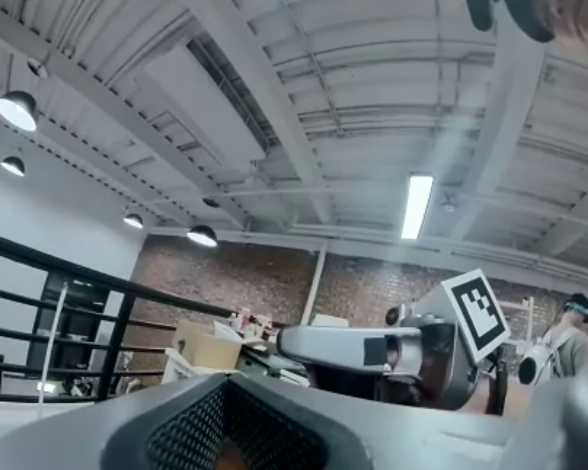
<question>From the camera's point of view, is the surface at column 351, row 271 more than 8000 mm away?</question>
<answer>No</answer>
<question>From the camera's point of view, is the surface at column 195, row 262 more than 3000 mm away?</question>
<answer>Yes</answer>
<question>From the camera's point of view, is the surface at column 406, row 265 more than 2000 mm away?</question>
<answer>Yes</answer>
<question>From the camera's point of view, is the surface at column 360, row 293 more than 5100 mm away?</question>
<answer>No</answer>
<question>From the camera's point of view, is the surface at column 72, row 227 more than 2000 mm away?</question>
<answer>Yes</answer>
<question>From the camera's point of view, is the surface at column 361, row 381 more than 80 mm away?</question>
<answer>Yes</answer>
